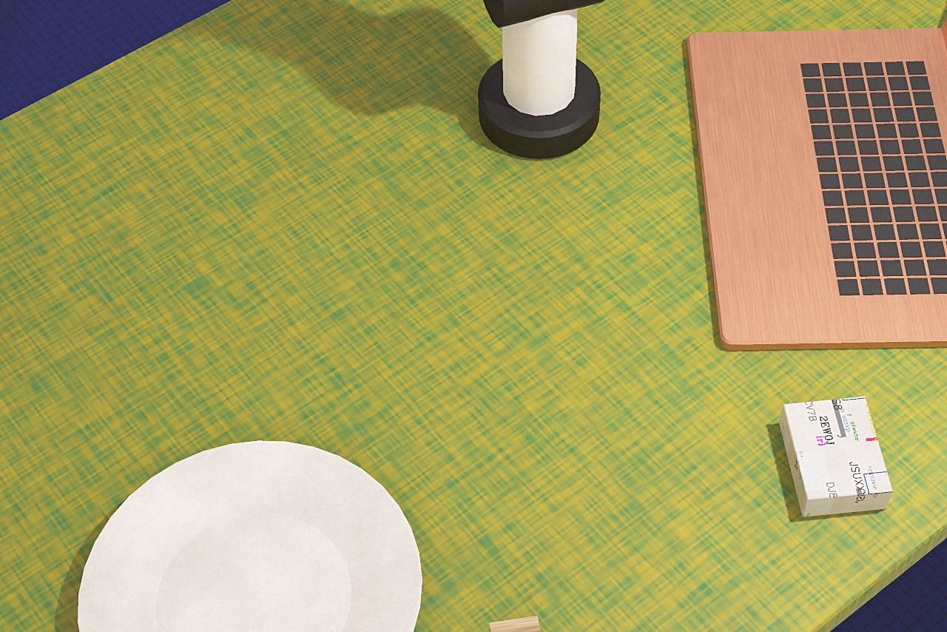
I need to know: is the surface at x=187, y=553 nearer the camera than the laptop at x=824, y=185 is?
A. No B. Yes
B. Yes
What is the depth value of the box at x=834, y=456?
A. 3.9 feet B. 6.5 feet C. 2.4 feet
A. 3.9 feet
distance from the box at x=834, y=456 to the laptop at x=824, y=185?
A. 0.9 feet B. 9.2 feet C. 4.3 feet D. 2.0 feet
A. 0.9 feet
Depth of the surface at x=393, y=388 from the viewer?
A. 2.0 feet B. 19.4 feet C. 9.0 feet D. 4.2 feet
D. 4.2 feet
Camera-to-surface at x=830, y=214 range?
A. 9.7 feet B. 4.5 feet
B. 4.5 feet
